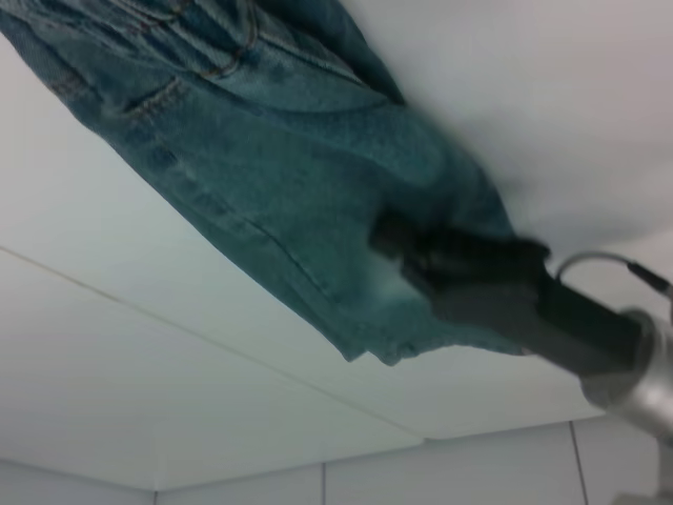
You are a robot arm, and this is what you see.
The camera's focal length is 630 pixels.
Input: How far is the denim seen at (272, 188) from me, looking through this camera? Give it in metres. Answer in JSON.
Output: {"estimate_m": 0.377}
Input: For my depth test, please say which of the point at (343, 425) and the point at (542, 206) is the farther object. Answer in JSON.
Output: {"estimate": "point at (343, 425)"}
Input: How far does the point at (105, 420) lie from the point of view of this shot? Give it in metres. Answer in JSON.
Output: {"estimate_m": 0.812}
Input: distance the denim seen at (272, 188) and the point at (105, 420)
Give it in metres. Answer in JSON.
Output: {"estimate_m": 0.561}
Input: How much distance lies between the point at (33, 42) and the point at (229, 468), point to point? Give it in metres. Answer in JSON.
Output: {"estimate_m": 0.882}
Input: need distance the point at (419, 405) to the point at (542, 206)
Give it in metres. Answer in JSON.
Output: {"estimate_m": 0.418}
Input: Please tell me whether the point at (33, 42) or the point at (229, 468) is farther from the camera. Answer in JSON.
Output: {"estimate": "point at (229, 468)"}
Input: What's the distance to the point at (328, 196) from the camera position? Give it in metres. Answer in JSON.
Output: {"estimate_m": 0.385}
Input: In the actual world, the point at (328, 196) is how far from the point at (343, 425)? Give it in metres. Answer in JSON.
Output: {"estimate_m": 0.520}
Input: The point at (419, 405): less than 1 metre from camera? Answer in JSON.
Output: {"estimate": true}
